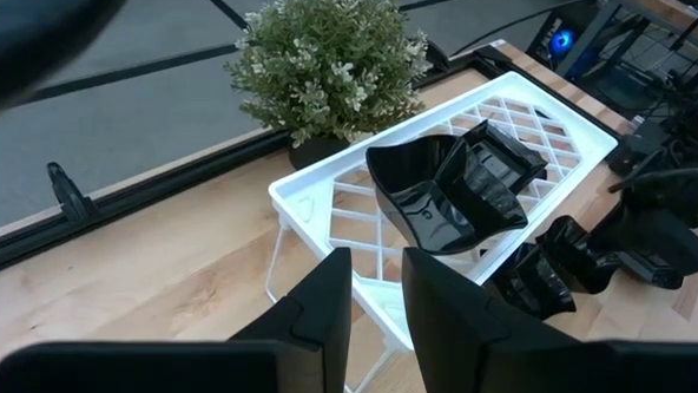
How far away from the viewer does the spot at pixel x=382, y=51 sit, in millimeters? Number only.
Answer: 348
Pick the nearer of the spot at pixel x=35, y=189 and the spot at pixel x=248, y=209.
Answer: spot at pixel x=248, y=209
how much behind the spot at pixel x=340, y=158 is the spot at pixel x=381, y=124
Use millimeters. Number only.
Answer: 101
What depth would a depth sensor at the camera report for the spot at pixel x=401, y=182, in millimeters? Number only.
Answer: 283
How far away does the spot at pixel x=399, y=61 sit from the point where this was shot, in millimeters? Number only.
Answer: 360
